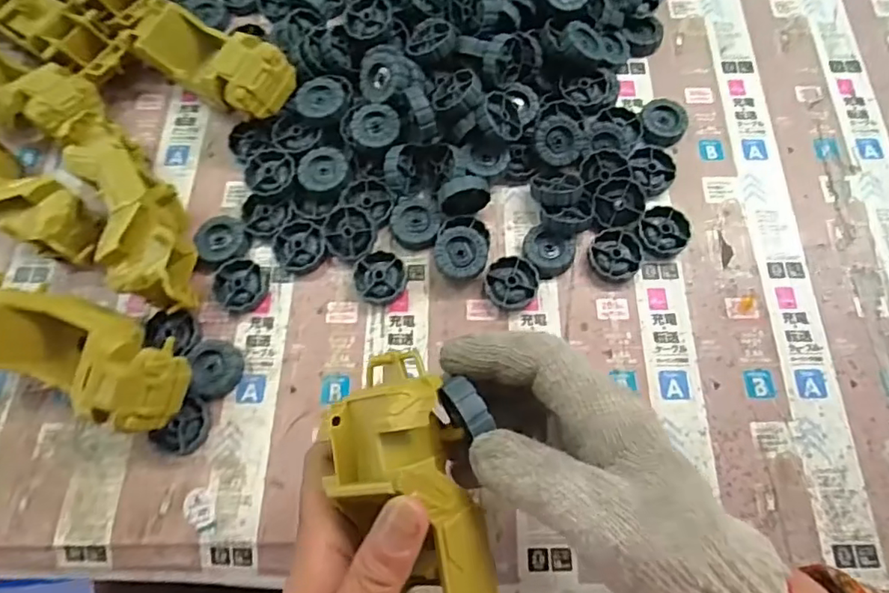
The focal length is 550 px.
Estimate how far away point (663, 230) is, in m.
0.415
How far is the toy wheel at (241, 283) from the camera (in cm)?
40.9
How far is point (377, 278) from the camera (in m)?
0.400
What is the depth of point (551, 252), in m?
0.406
